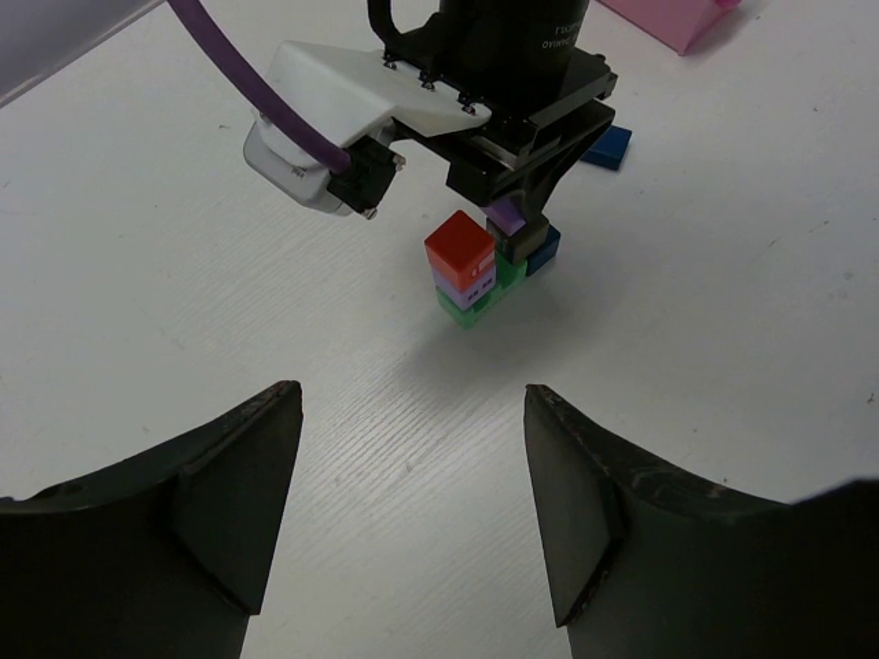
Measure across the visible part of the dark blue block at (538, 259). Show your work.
True size: about 3.6 cm
Edges: (528, 274), (558, 232)
Size in the image = sqrt((558 - 528)^2 + (274 - 232)^2) = 52 px
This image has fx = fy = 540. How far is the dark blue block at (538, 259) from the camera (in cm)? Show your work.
Depth = focal length * true size / size in the image = 540 * 3.6 / 52 = 37.4 cm
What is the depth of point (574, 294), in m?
0.383
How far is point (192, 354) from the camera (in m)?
0.398
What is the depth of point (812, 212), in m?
0.386
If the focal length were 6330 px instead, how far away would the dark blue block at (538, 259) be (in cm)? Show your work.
Depth = focal length * true size / size in the image = 6330 * 3.6 / 52 = 438.2 cm
